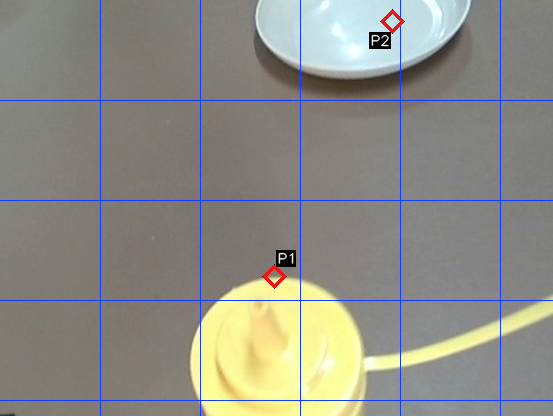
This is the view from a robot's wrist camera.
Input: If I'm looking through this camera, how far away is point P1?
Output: 393 millimetres
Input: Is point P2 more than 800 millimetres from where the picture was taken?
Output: nope
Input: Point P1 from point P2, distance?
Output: 294 millimetres
